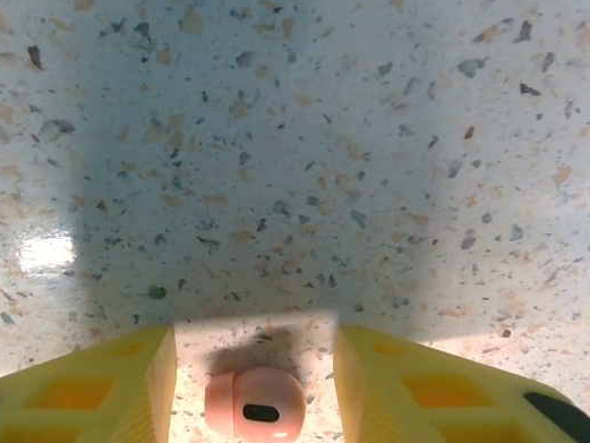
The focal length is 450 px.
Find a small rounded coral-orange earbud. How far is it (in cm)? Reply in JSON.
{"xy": [258, 405], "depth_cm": 8.6}
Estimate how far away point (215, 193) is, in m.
0.080
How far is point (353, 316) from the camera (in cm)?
9.3
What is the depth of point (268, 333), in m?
0.093
